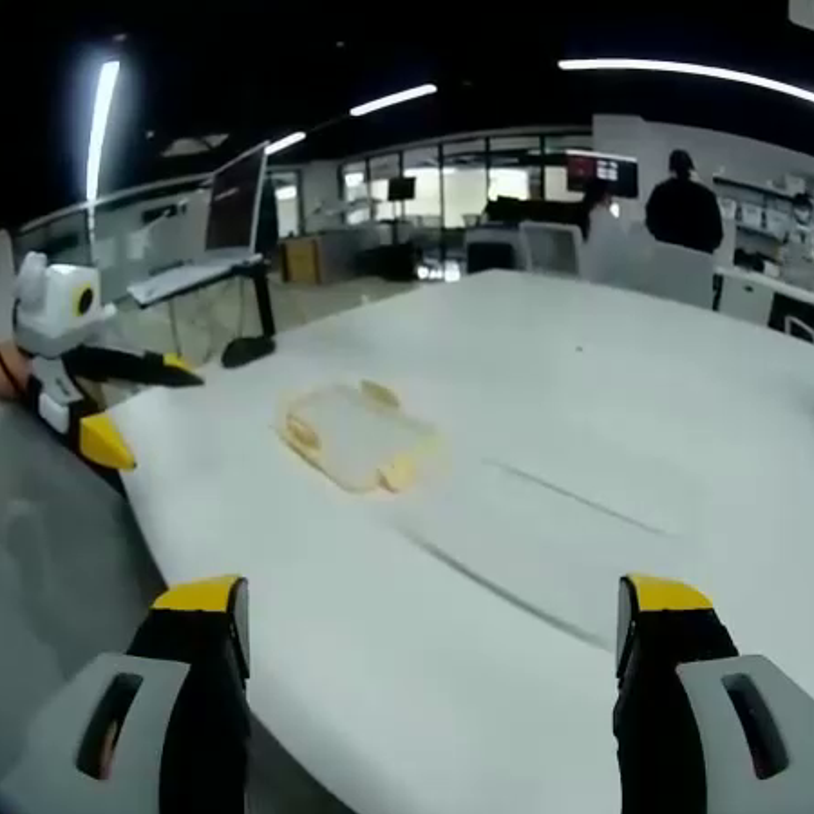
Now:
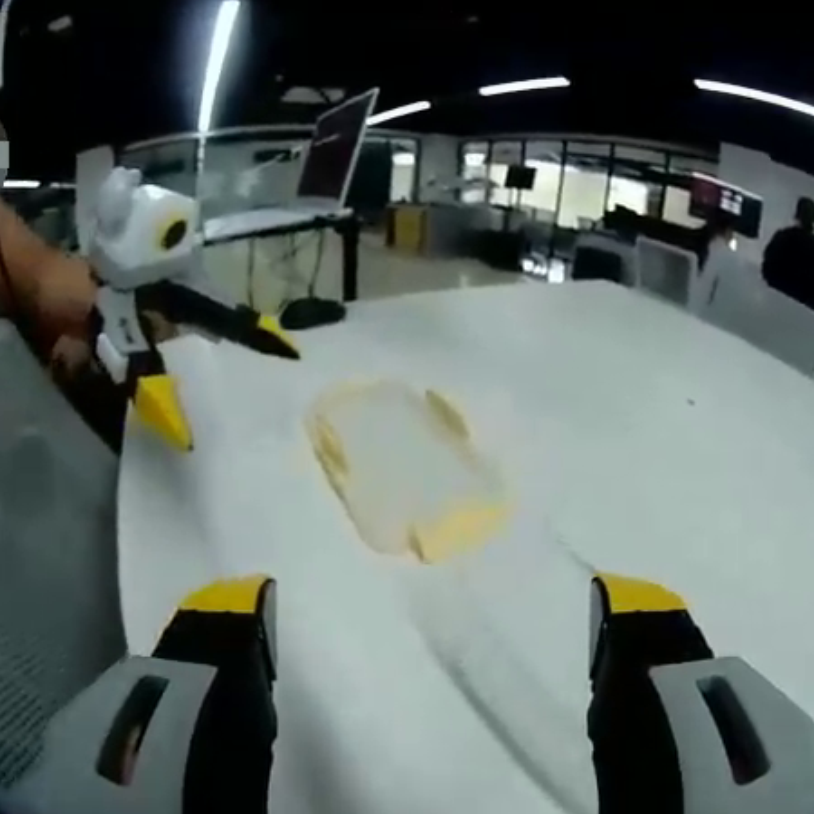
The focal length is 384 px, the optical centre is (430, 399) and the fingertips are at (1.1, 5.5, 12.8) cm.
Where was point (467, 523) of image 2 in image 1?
[417, 462]
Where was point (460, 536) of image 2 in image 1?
[415, 470]
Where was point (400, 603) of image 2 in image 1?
[382, 521]
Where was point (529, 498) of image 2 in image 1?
[459, 436]
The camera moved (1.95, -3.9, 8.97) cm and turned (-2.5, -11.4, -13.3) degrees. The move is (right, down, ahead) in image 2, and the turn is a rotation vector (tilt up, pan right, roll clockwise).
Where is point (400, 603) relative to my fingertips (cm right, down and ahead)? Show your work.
In image 1: (382, 521)
Lens distortion: too large to triangulate
Depth ≈ 18.9 cm
Right of the camera ≈ -1.6 cm
Down from the camera ≈ 11.2 cm
Offset = (right, down, depth) - fingertips = (-1.6, 11.2, 18.9) - (1.1, 5.5, 12.8) = (-2.7, 5.7, 6.1) cm
Is that point where the fingertips would close? no
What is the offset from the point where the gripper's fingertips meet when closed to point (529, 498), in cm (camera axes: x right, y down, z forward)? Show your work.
In image 1: (459, 436)
Lens distortion: too large to triangulate
Depth ≈ 26.7 cm
Right of the camera ≈ 7.2 cm
Down from the camera ≈ 7.2 cm
Offset = (right, down, depth) - fingertips = (7.2, 7.2, 26.7) - (1.1, 5.5, 12.8) = (6.1, 1.7, 13.9) cm
Is that point where the fingertips would close? no
